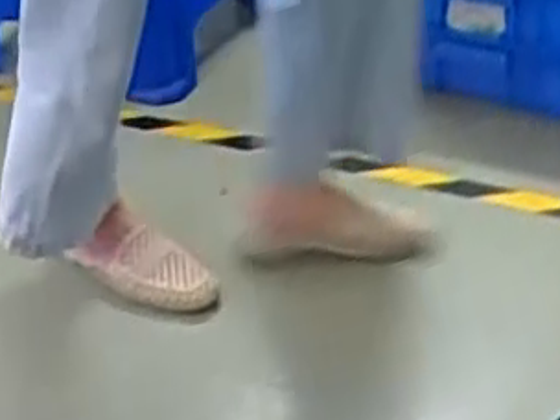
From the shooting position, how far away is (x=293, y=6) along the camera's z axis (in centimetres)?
122.1

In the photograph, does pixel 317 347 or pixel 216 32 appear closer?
pixel 317 347

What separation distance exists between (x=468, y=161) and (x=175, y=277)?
0.416 metres

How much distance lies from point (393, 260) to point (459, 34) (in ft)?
1.023

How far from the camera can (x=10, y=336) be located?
4.131 ft

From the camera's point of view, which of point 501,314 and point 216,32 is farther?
point 216,32

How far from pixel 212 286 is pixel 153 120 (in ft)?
1.600

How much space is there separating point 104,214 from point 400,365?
384 mm

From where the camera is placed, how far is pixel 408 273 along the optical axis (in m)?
1.388

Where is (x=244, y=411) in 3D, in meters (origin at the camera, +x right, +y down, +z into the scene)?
(-0.041, 0.226, 1.309)

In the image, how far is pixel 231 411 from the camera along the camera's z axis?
130.8 centimetres

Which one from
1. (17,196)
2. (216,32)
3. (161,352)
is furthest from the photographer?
(216,32)

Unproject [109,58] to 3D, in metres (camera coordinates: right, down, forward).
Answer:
(-0.152, -0.135, 1.019)

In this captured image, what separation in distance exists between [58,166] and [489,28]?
62.6 cm

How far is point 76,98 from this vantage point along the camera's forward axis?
3.489ft

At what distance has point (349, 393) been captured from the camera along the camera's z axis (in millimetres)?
1330

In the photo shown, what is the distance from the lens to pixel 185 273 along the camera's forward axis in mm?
1352

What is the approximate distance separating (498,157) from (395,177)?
14.7cm

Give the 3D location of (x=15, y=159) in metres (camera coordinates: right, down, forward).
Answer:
(-0.259, -0.049, 1.120)

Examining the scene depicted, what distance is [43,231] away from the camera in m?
1.273

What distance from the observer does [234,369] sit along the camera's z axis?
131.8cm

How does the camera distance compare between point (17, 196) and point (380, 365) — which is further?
point (380, 365)

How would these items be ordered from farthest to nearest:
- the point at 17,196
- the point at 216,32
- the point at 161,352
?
the point at 216,32
the point at 161,352
the point at 17,196
